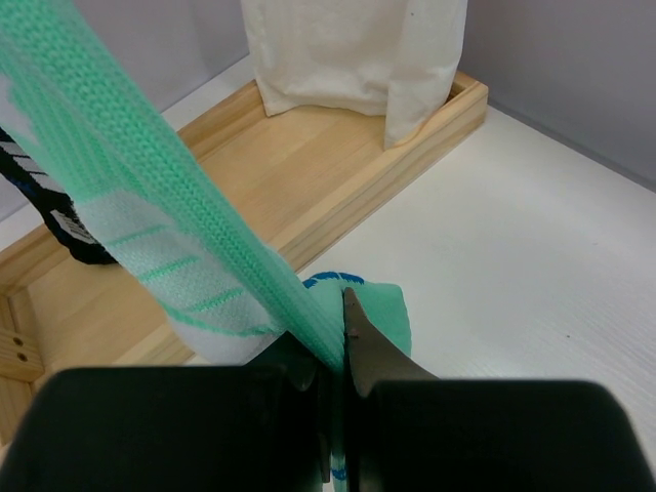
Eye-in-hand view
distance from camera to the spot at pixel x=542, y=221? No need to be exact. Seen from the camera, the spot at pixel x=542, y=221 lies at a depth of 38 cm.
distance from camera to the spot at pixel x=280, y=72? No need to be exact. Seen from the camera, the spot at pixel x=280, y=72 lies at a depth of 48 cm.
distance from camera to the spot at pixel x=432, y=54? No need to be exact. Seen from the camera, the spot at pixel x=432, y=54 lies at a depth of 36 cm.
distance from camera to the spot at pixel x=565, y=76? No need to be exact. Seen from the camera, the spot at pixel x=565, y=76 lies at a depth of 42 cm.
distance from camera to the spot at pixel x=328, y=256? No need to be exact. Seen from the camera, the spot at pixel x=328, y=256 lies at a depth of 41 cm.
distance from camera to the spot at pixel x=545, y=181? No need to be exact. Seen from the camera, the spot at pixel x=545, y=181 lies at a depth of 40 cm.
